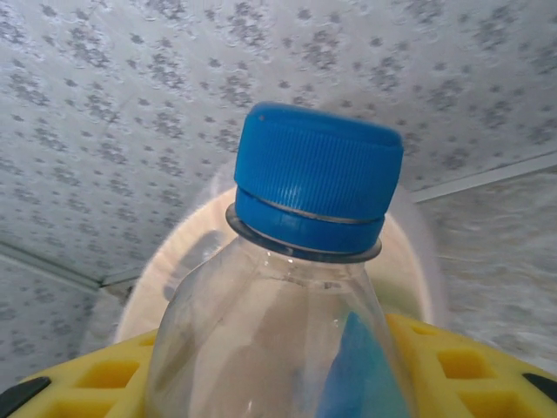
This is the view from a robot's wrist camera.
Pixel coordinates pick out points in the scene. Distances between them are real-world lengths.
how far apart the spot at pixel 419,107 and the spot at pixel 526,337 Answer: 30.9 cm.
I need to know which of the spot at pixel 39,249 and the spot at pixel 316,341 is farther from the camera. Answer: The spot at pixel 39,249.
Along the viewing direction, how far away is the spot at pixel 419,107? Answer: 44.6 cm.
the depth at the spot at pixel 207,193? Answer: 33.0 cm.
